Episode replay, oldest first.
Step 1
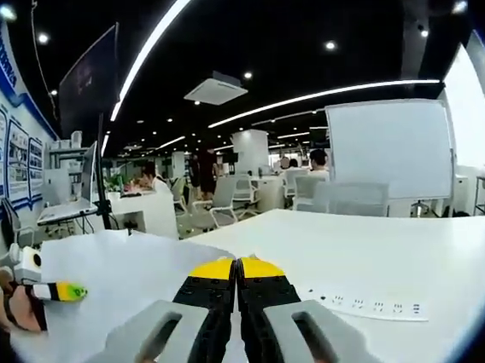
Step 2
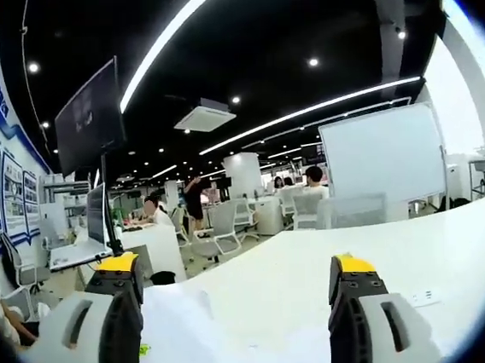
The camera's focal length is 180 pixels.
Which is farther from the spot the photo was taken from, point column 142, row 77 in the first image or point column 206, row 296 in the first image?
point column 142, row 77 in the first image
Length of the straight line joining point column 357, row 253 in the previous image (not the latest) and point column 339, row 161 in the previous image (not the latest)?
approximately 0.720 m
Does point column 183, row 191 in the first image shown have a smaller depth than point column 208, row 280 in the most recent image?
no
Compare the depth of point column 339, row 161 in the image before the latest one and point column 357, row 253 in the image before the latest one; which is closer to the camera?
point column 357, row 253 in the image before the latest one
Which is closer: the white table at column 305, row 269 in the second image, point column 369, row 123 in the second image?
the white table at column 305, row 269 in the second image
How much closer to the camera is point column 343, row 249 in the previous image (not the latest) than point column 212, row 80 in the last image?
2.192 m
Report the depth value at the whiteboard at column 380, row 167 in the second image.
approximately 0.892 m
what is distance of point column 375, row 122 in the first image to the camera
approximately 0.824 m
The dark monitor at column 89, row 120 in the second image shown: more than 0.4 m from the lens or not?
yes
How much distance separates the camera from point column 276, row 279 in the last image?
approximately 0.496 m
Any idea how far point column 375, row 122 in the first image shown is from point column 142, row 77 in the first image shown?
approximately 3.591 m
